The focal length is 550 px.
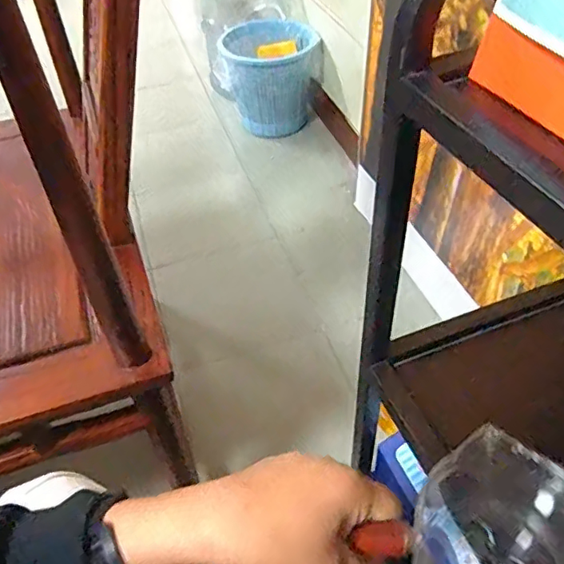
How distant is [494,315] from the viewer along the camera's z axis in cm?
56.9

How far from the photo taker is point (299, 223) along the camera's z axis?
1.398 m

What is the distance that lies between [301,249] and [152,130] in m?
0.501

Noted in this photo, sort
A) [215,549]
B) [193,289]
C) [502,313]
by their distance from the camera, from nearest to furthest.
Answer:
1. [215,549]
2. [502,313]
3. [193,289]

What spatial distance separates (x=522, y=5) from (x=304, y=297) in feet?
3.423

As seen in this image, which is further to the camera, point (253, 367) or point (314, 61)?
point (314, 61)

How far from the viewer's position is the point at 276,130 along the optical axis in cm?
163.9

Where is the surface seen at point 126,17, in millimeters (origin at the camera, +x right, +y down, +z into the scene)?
(-135, -229, 480)

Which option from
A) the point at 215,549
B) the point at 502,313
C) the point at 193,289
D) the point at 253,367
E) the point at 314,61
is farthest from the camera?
the point at 314,61

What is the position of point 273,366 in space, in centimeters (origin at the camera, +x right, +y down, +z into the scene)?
(-1.8, 18.2, 119.5)

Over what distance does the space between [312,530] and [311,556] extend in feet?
0.043

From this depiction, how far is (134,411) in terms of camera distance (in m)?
0.588

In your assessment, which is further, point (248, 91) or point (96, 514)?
point (248, 91)

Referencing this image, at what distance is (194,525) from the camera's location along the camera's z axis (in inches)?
11.58

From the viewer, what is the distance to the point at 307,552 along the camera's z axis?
0.982 ft

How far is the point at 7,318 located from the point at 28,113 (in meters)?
0.270

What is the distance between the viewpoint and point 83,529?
0.975 ft

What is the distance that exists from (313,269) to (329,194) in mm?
198

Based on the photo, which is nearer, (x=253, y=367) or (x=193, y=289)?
(x=253, y=367)

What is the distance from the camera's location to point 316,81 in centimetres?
154.2

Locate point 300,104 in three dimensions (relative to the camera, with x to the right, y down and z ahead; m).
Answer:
(0.054, -0.507, 1.580)

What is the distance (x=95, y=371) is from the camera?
0.520 metres

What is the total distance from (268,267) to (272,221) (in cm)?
12.8
